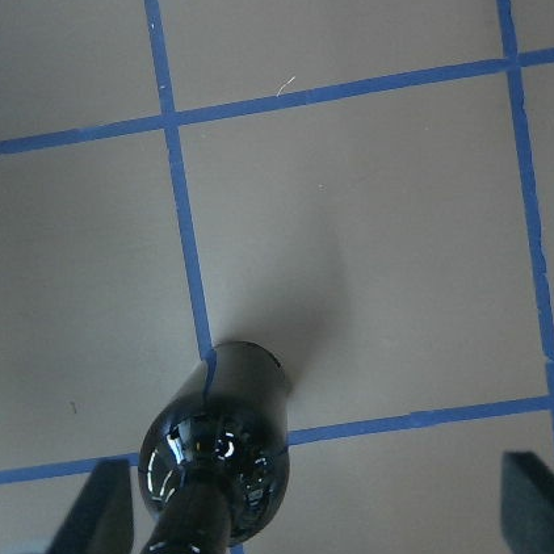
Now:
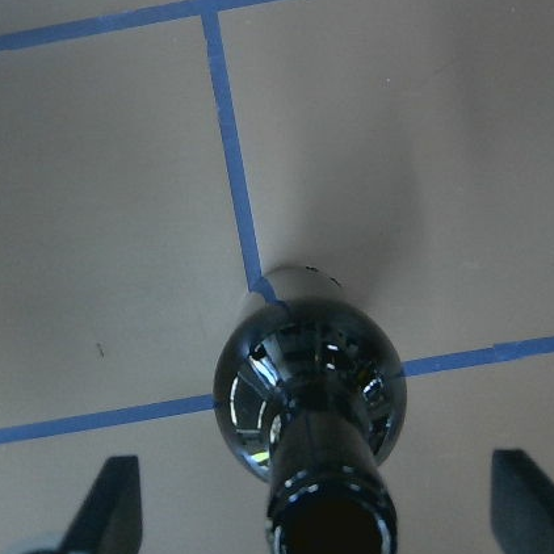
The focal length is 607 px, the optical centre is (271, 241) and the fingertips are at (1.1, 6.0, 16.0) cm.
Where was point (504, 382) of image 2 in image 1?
[419, 446]
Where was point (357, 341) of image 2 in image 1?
[250, 430]
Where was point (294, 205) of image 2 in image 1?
[240, 289]
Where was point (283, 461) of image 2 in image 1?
[156, 531]
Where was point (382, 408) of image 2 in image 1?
[266, 479]
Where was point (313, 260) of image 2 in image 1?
[254, 336]
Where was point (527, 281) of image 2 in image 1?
[439, 358]
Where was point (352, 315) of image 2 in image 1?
[250, 409]
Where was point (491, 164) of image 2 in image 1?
[408, 258]
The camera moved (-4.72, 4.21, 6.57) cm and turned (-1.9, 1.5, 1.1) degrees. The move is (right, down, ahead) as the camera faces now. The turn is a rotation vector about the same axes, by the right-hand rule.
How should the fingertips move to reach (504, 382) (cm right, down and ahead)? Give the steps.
Same point in image 1: (419, 446)
Lens distortion: small
Without the rotation = (419, 446) rotated by (1.9, -1.5, -1.1) degrees = (404, 420)
Disparity in x = 404 - 504 = -100 px
Pixels from centre = 404 - 271 = 133 px
Depth = (focal length * move right - pixels from centre * move ahead) / disparity = (607 * (-4.72) - 133 * 6.57) / (-100) = (-2865.04 - 873.81) / (-100) = -3738.85 / (-100) = 37.4 cm
Right of the camera = (x - centre x) * depth / focal length = (504 - 271) * 37.4 / 607 = 14.4 cm
Down from the camera = (y - centre y) * depth / focal length = (382 - 241) * 37.4 / 607 = 8.7 cm
From the fingertips = (right, down, depth) - fingertips = (14.4, 8.7, 37.4) - (1.1, 6.0, 16.0) = (13.3, 2.7, 21.4) cm
Would the fingertips close on that exact spot? no
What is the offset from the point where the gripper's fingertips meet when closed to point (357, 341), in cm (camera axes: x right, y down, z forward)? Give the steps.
Same point in image 1: (250, 430)
Lens distortion: small
Without the rotation = (250, 430) rotated by (1.9, -1.5, -1.1) degrees = (238, 409)
Disparity in x = 238 - 357 = -119 px
Pixels from centre = 238 - 271 = -33 px
Depth = (focal length * move right - pixels from centre * move ahead) / disparity = (607 * (-4.72) - (-33) * 6.57) / (-119) = (-2865.04 - (-216.81)) / (-119) = -2648.23 / (-119) = 22.3 cm
Right of the camera = (x - centre x) * depth / focal length = (357 - 271) * 22.3 / 607 = 3.2 cm
Down from the camera = (y - centre y) * depth / focal length = (341 - 241) * 22.3 / 607 = 3.7 cm
From the fingertips = (right, down, depth) - fingertips = (3.2, 3.7, 22.3) - (1.1, 6.0, 16.0) = (2.1, -2.3, 6.3) cm
Would the fingertips close on that exact spot? no
